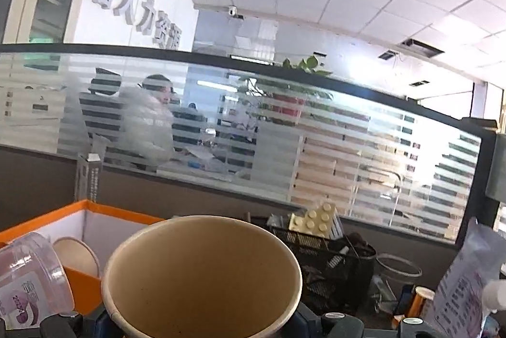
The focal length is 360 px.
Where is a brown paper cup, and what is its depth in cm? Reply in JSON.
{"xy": [202, 303], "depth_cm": 14.8}
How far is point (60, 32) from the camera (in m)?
1.35
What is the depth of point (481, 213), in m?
0.49
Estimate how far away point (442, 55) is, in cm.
372.8
